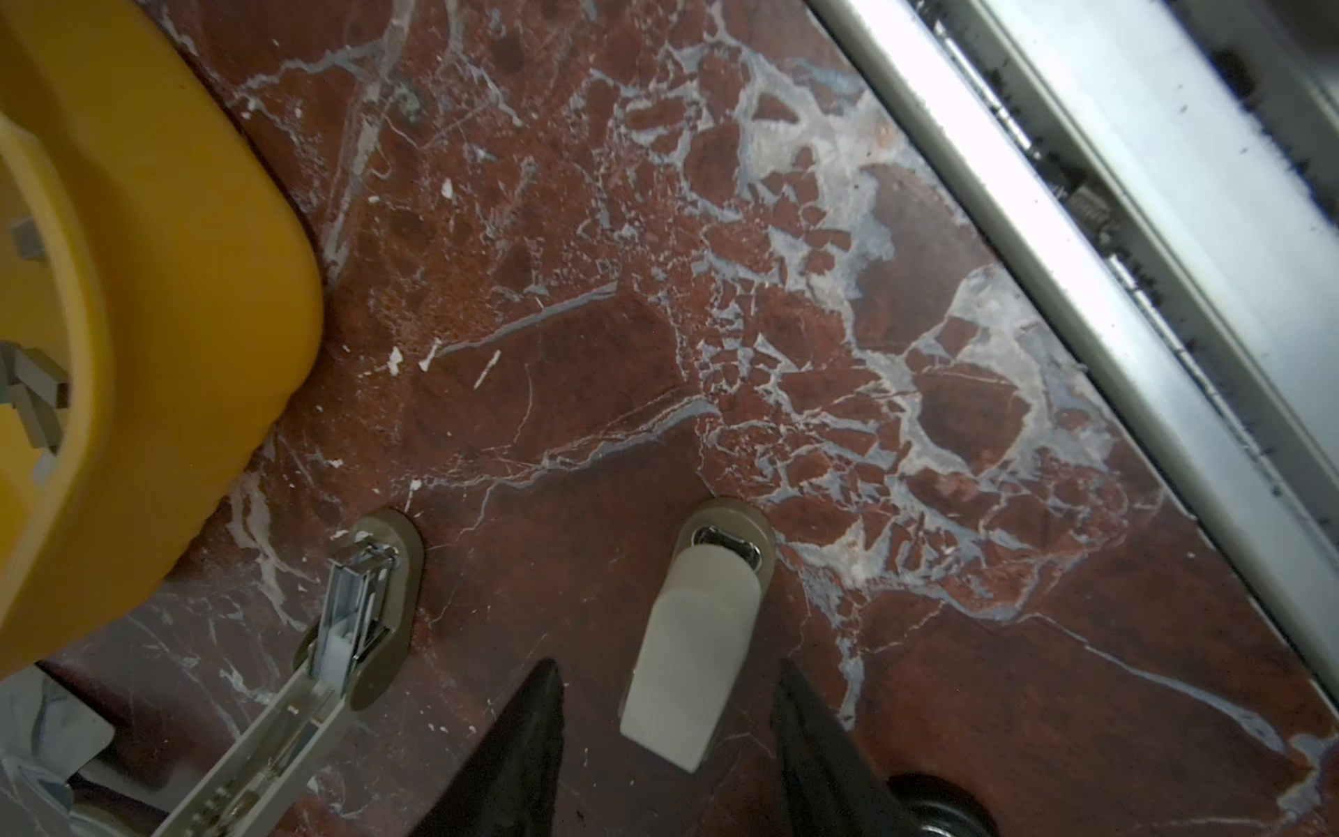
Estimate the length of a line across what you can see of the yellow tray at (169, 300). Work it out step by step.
Real size ≈ 18.7 cm
Edges: (161, 35), (161, 579)
Size in the image = 579 - 35 = 544 px
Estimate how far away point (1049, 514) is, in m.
0.112
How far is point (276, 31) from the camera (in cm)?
14.3
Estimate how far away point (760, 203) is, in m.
0.116
